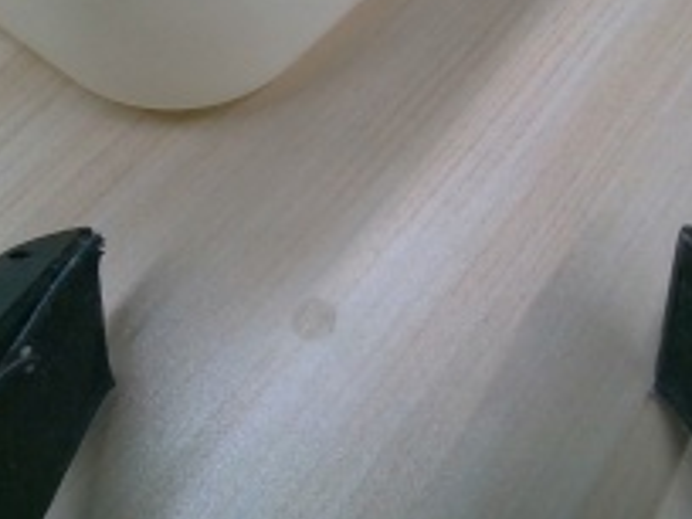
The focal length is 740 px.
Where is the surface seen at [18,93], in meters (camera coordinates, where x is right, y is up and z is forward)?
(-0.056, 0.029, 0.123)

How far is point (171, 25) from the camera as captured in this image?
0.103 meters

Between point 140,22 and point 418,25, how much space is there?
0.054 meters

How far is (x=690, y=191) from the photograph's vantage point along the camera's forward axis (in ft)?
0.396

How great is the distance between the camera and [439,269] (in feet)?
0.368

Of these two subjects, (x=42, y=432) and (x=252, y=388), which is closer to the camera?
(x=42, y=432)

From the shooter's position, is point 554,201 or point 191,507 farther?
point 554,201

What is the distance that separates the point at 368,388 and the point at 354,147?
40 millimetres

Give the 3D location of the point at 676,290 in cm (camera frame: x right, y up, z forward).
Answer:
(3.8, -0.3, 8.7)

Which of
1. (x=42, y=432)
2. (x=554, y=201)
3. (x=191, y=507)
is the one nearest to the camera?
(x=42, y=432)

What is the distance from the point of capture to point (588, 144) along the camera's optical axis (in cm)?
12.4

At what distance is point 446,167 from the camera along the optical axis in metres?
0.120

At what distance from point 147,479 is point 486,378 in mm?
48

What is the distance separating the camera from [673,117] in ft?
0.418

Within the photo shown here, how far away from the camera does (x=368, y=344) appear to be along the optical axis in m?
0.106

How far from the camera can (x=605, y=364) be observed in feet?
0.351

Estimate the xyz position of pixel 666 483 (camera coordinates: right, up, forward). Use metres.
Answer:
(0.042, -0.029, 0.100)

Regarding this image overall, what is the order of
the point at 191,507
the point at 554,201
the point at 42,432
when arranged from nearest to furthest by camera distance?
the point at 42,432, the point at 191,507, the point at 554,201

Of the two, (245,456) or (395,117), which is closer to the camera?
(245,456)

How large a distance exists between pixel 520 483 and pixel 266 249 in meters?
0.049

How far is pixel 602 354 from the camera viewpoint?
0.353ft

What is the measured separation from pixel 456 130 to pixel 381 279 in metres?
0.031
